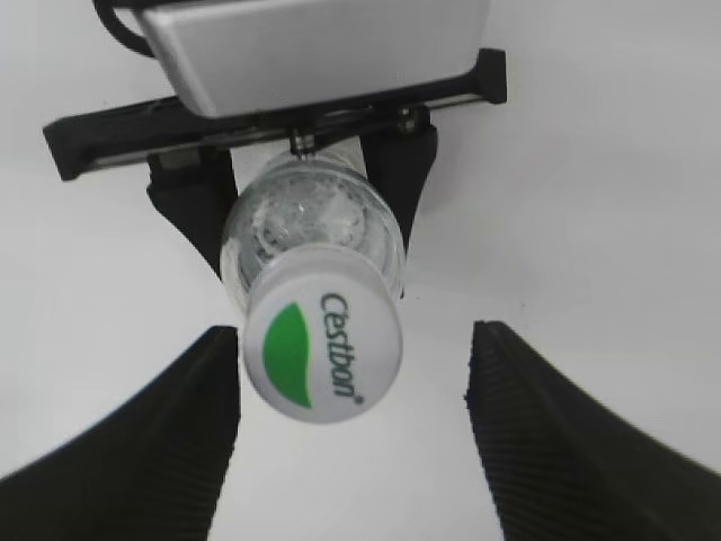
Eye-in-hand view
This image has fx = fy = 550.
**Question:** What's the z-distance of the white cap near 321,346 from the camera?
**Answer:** 10.6 centimeters

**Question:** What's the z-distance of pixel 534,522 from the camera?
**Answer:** 8.6 centimeters

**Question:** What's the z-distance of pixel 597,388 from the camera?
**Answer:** 30.5 centimeters

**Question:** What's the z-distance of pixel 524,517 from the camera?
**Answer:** 9.1 centimeters

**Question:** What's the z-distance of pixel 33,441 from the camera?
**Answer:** 29.2 centimeters

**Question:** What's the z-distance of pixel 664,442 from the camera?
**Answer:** 31.3 centimeters

